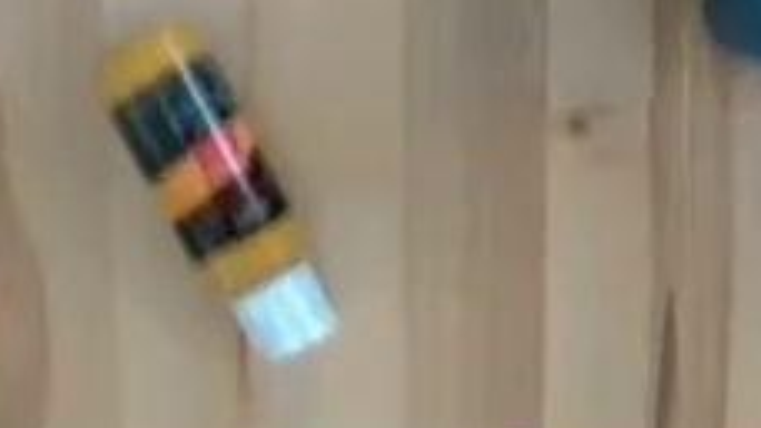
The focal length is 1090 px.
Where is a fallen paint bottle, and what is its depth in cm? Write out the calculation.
Location: (218, 188)
Endpoints: (137, 35), (296, 355)
Apparent size = √((296 - 137)² + (355 - 35)²) = 357 px
Real size ≈ 9.9 cm
Distance from the camera = focal length × real size / apparent size = 1090 × 9.9 / 357 = 30.2 cm
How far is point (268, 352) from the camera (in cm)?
31.7
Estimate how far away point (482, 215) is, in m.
0.337
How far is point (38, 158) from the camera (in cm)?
33.2
